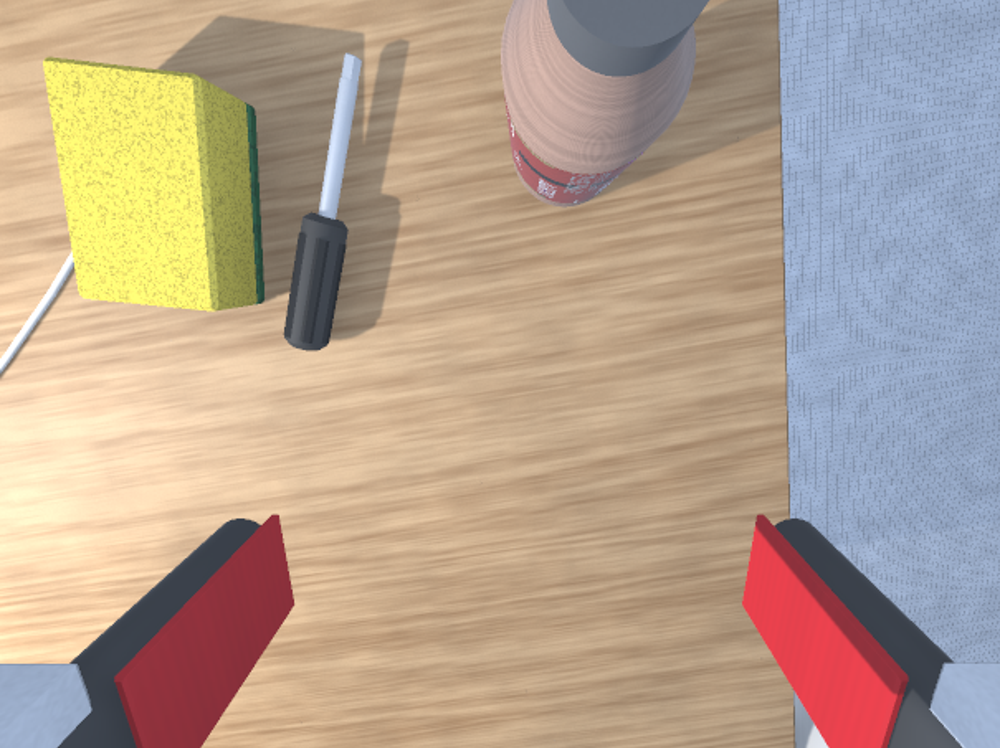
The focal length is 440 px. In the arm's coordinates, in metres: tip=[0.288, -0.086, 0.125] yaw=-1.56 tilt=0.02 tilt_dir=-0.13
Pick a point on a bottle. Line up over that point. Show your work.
Bottle: pixel (587, 101)
Going straight down, the gripper lands at: (523, 380)
Gap right in the image ≈ 0.015 m
Gap up in the image ≈ 0.099 m
Image right, in the arm's axes = (cos(yaw), sin(yaw)) = (cos(-1.56), sin(-1.56)) = (0.011, -1.000)
Image up, in the arm's axes = (-sin(yaw), cos(yaw)) = (1.000, 0.011)
Move = gap right × image right + gap up × image up = 0.015 × (0.011, -1.000) + 0.099 × (1.000, 0.011) = (0.099, -0.014) m
New position = tip + move = (0.288, -0.086) + (0.099, -0.014) = (0.387, -0.100) m
Distance to move = √(0.099² + (-0.014)²) = 0.100 m
Lined up already (within 0.02 m)? 0.100 ≥ 0.02, so no
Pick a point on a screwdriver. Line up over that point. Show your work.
Screwdriver: pixel (323, 235)
Going straight down, the gripper lands at: (523, 380)
Gap right in the image ≈ -0.091 m
Gap up in the image ≈ 0.075 m
Image right, in the arm's axes = (cos(yaw), sin(yaw)) = (cos(-1.56), sin(-1.56)) = (0.011, -1.000)
Image up, in the arm's axes = (-sin(yaw), cos(yaw)) = (1.000, 0.011)
Move = gap right × image right + gap up × image up = -0.091 × (0.011, -1.000) + 0.075 × (1.000, 0.011) = (0.074, 0.092) m
New position = tip + move = (0.288, -0.086) + (0.074, 0.092) = (0.362, 0.006) m
Distance to move = √(0.074² + 0.092²) = 0.118 m
Lined up already (within 0.02 m)? 0.118 ≥ 0.02, so no
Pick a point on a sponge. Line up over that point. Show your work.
Sponge: pixel (157, 185)
Going straight down, the gripper lands at: (523, 380)
Gap right in the image ≈ -0.148 m
Gap up in the image ≈ 0.093 m
Image right, in the arm's axes = (cos(yaw), sin(yaw)) = (cos(-1.56), sin(-1.56)) = (0.011, -1.000)
Image up, in the arm's axes = (-sin(yaw), cos(yaw)) = (1.000, 0.011)
Move = gap right × image right + gap up × image up = -0.148 × (0.011, -1.000) + 0.093 × (1.000, 0.011) = (0.091, 0.149) m
New position = tip + move = (0.288, -0.086) + (0.091, 0.149) = (0.379, 0.063) m
Distance to move = √(0.091² + 0.149²) = 0.175 m
Lined up already (within 0.02 m)? 0.175 ≥ 0.02, so no
